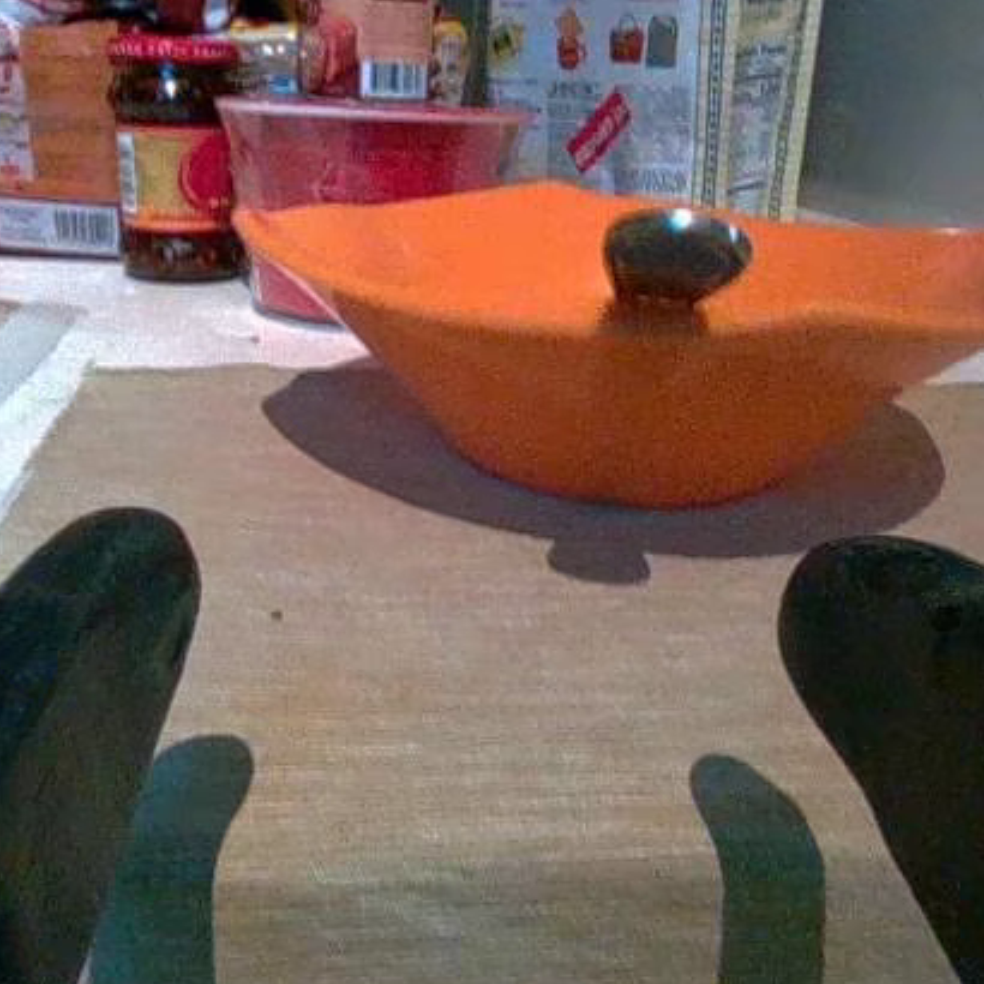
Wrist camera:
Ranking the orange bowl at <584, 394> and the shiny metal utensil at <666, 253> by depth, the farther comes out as the orange bowl.
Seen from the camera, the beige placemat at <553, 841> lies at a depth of 13.2 cm.
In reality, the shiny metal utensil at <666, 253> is 2.0 cm wide.
